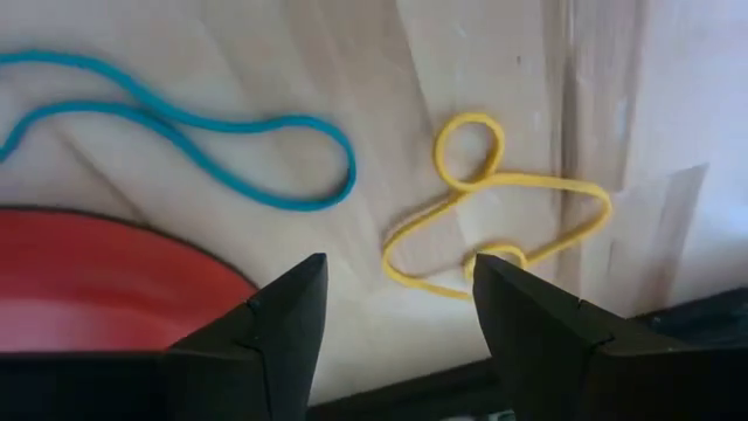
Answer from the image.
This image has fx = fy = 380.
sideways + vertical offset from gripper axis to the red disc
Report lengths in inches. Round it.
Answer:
3 left and 0 down
